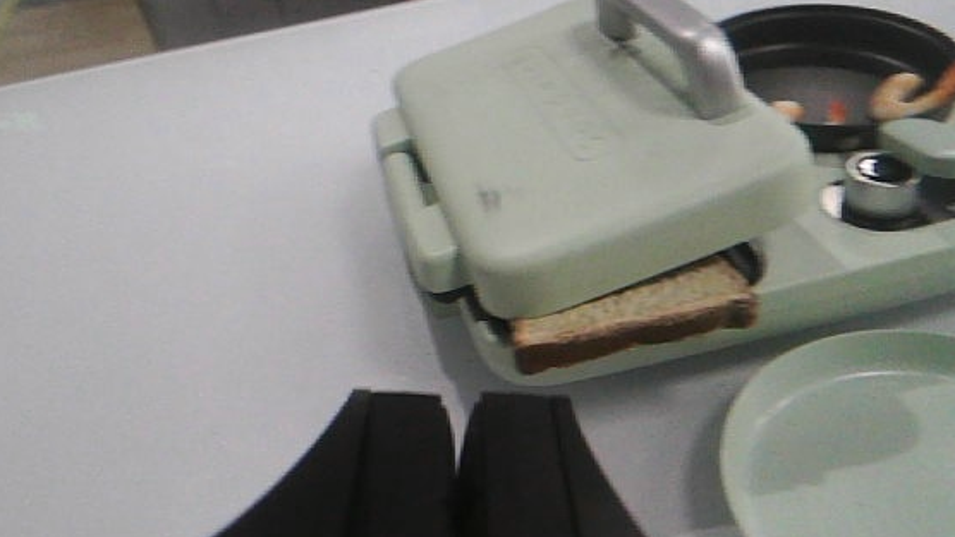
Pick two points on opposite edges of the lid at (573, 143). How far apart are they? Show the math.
Real size ≈ 15.6 cm
Opposite edges: (434, 196), (741, 81)
Size in the image = sqrt((741 - 434)^2 + (196 - 81)^2) = 328 px
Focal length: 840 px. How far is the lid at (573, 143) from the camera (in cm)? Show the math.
Depth = focal length * real size / size in the image = 840 * 15.6 / 328 = 40.0 cm
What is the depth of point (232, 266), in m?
0.56
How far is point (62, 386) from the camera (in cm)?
49.0
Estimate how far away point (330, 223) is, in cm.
59.0
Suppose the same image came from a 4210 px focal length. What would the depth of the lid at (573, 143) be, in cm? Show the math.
Depth = focal length * real size / size in the image = 4210 * 15.6 / 328 = 200.2 cm
